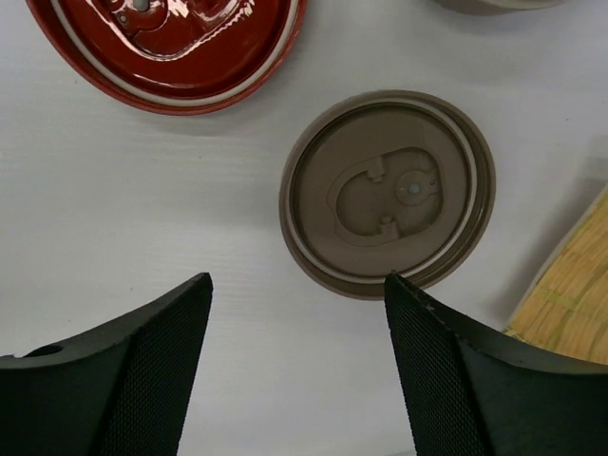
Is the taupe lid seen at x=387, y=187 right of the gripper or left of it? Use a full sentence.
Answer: To line up with the taupe lid seen at x=387, y=187, the gripper must shift right.
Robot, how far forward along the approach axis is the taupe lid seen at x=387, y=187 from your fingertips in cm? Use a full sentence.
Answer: The approach depth from the fingertips to the taupe lid seen at x=387, y=187 is about 7.2 cm.
